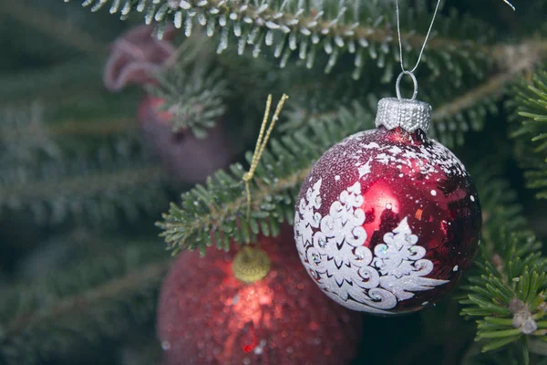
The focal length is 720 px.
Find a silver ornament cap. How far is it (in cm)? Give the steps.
Location: (404, 114)
Edge pixels: (377, 111), (430, 117)
Span in the image = sqrt((430 - 377)**2 + (117 - 111)**2) = 53 px
Physical span ~ 2.0 cm
Depth = focal length * physical span / span in the image = 720 * 2.0 / 53 = 27.2 cm
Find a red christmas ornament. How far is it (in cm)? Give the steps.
Location: (387, 215)
Edge pixels: (367, 310), (413, 100)
Span in the image = sqrt((413 - 367)**2 + (310 - 100)**2) = 215 px
Physical span ~ 7.9 cm
Depth = focal length * physical span / span in the image = 720 * 7.9 / 215 = 26.5 cm
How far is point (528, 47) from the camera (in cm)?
33.4
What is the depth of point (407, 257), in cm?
26.1
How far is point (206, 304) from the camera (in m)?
0.308
